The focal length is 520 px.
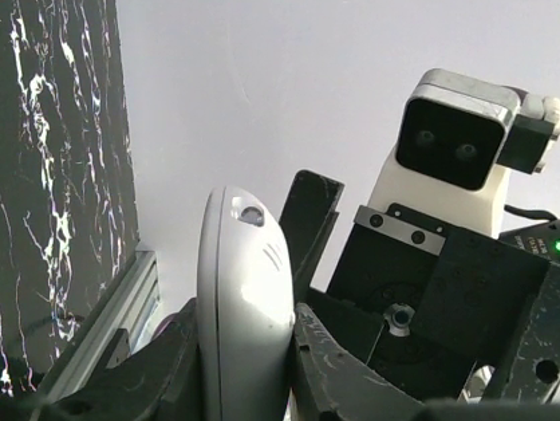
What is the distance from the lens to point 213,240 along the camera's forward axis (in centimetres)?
10.6

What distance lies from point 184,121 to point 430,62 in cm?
33.6

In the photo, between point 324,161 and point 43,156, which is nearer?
point 43,156

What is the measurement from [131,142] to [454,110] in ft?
1.873

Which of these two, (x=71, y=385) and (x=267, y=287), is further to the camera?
(x=71, y=385)

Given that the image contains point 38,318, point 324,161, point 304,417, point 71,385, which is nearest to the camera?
point 304,417

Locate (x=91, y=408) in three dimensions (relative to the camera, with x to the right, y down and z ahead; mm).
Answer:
(-26, 28, 70)

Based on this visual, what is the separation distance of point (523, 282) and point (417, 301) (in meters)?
0.045

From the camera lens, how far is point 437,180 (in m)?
0.242

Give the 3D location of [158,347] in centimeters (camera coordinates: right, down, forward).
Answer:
(-2.4, 2.7, 10.2)

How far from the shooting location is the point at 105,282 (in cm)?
53.5

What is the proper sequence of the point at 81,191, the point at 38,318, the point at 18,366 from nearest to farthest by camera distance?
the point at 18,366
the point at 38,318
the point at 81,191

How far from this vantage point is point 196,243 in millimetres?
765

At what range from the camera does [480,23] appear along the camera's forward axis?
0.698 metres

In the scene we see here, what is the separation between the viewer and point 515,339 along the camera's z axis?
19.6 centimetres

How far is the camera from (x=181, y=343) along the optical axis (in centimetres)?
10.5

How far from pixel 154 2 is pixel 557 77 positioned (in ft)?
1.761

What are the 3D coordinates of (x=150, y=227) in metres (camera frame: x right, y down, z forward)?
(-0.189, 0.025, 0.753)

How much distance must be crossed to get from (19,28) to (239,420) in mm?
353

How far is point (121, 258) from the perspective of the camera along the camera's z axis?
0.597 meters

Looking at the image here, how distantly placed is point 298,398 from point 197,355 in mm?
23

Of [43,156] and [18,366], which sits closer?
[18,366]

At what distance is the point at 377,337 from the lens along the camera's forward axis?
0.234m
